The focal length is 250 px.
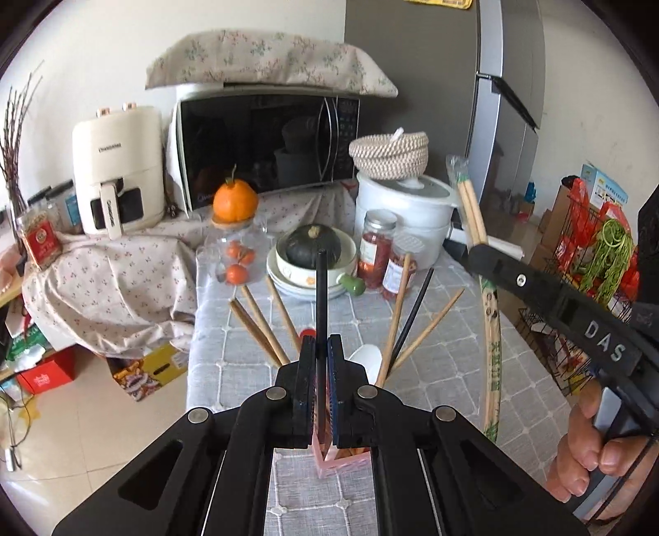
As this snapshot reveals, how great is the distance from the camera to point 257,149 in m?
0.499

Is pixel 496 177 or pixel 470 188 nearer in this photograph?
pixel 470 188

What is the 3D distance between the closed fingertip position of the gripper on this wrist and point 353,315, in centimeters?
31.7

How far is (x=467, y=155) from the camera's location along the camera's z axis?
543 millimetres

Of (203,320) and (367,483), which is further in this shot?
(203,320)

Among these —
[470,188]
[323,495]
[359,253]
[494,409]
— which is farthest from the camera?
[359,253]

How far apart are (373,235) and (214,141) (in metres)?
0.369

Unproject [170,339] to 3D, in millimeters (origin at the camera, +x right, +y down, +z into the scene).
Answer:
(-397, 159, 563)

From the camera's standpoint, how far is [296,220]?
0.708 metres

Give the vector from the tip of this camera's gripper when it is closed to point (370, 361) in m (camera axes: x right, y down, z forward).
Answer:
(0.042, 0.037, 0.078)

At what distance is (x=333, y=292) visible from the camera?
0.448 m

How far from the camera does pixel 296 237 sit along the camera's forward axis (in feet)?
1.453

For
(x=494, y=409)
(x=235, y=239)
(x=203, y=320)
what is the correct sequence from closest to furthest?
1. (x=494, y=409)
2. (x=203, y=320)
3. (x=235, y=239)

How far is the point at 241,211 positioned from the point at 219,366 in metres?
0.253

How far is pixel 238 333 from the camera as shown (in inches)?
15.29

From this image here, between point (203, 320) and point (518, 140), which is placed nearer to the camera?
point (203, 320)

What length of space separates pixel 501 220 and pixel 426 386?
0.888m

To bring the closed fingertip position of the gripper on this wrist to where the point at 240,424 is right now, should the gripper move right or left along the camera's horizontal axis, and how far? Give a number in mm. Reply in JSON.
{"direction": "left", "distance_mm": 23}

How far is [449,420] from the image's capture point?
0.059 metres

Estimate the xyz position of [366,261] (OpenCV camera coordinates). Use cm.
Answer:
(8.3, -3.1, 46.8)

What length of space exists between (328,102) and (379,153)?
224 millimetres

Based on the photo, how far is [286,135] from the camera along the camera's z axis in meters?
0.516

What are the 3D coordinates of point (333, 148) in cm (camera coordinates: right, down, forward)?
(2.8, -33.8, 59.9)

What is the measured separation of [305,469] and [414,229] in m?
0.446

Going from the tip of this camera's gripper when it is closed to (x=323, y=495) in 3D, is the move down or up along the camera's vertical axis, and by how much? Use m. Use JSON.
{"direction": "down", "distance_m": 0.208}

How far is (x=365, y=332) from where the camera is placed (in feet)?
1.351

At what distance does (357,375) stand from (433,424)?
3.4 cm
